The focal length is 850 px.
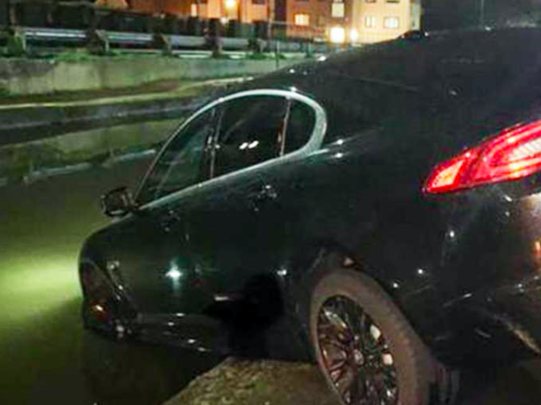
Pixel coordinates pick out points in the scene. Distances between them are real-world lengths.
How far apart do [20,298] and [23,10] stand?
730 inches

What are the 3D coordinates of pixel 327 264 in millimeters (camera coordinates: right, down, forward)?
(240, 262, 3576)

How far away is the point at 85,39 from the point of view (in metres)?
24.4

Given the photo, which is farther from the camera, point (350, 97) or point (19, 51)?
point (19, 51)

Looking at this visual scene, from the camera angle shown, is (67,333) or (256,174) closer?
(256,174)

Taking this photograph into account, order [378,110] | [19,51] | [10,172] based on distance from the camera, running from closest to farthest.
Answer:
1. [378,110]
2. [10,172]
3. [19,51]

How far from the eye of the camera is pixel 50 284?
22.2 feet

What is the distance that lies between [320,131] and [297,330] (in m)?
0.95

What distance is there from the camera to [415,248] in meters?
3.16

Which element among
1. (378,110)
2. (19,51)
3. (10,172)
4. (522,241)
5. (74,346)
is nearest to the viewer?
(522,241)

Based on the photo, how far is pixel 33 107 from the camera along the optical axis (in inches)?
630

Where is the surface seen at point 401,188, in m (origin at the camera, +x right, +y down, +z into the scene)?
(0.50, -0.05, 3.21)

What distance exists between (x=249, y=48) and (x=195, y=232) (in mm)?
30566

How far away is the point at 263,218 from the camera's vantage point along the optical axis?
12.7 ft

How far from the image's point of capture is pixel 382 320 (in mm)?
3329

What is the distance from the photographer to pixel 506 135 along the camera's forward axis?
3.02 metres

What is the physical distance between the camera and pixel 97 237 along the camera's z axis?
546 cm

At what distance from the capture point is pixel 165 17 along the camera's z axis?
1250 inches

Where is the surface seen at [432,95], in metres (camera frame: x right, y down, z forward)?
(0.66, -0.44, 3.43)

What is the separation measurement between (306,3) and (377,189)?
79.8 m

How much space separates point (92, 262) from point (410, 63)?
2.54 metres

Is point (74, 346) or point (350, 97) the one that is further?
point (74, 346)

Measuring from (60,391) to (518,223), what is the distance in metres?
2.93
